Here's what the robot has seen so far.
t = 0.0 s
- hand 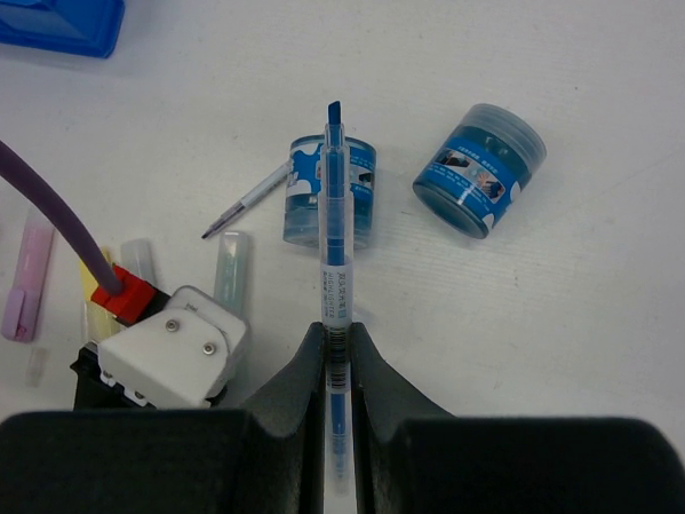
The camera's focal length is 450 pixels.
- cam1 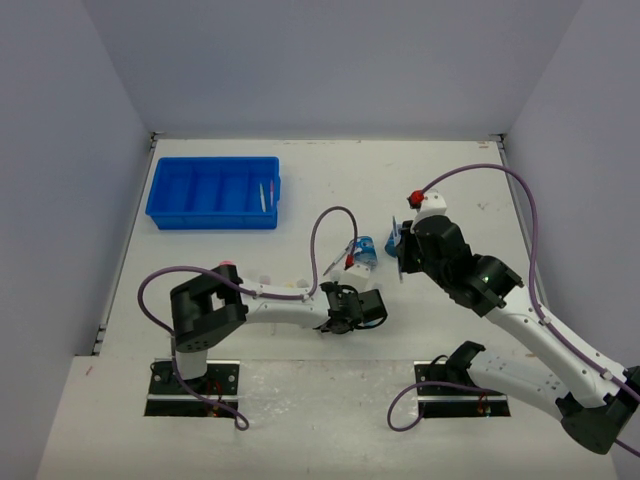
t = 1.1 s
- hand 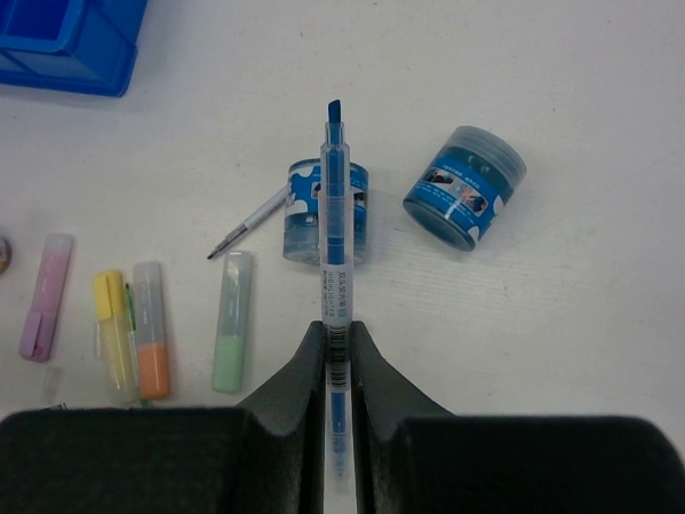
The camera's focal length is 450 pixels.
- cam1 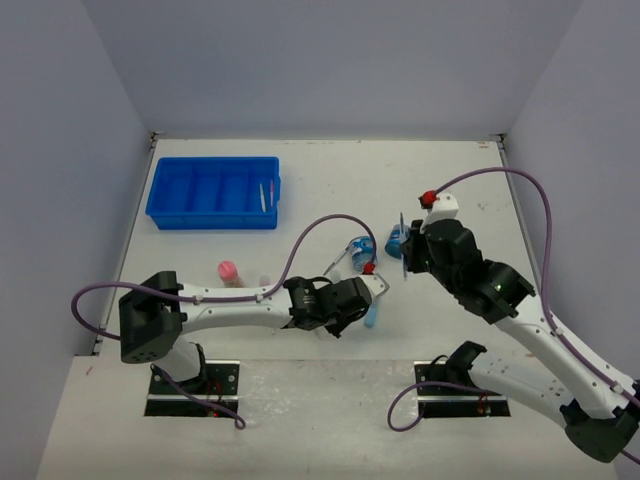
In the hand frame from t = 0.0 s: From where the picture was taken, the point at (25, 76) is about 0.422 m away.
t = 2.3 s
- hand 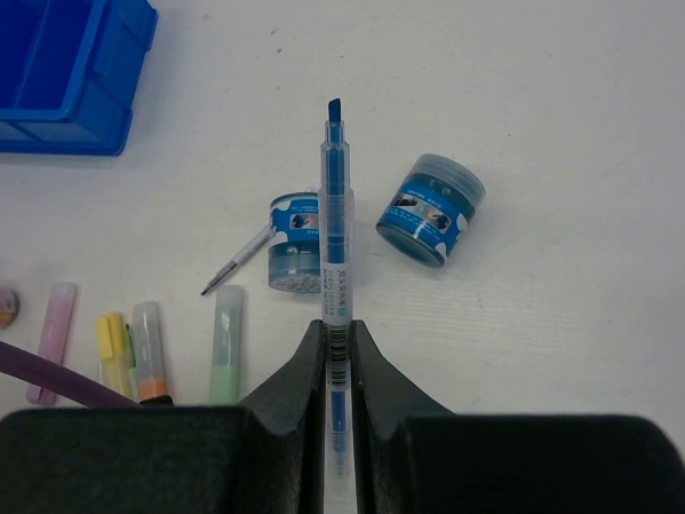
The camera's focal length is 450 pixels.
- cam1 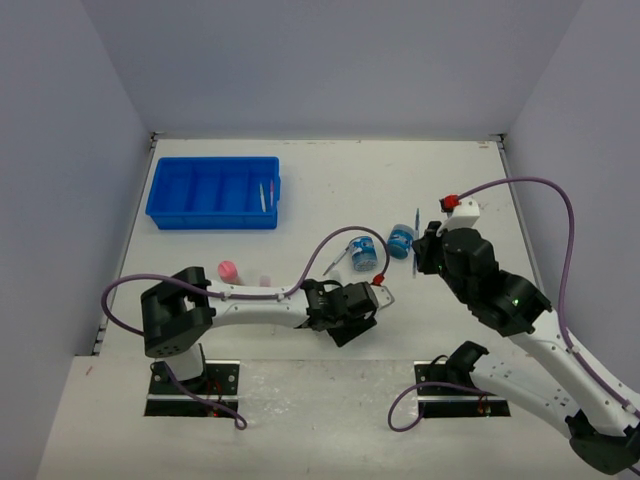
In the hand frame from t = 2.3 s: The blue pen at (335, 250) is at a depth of 0.128 m.
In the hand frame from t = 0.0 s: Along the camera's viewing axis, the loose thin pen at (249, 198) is 0.367 m out.
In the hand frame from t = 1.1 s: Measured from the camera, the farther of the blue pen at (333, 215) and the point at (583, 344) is the point at (583, 344).
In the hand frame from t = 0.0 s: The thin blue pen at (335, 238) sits 0.126 m from the camera.
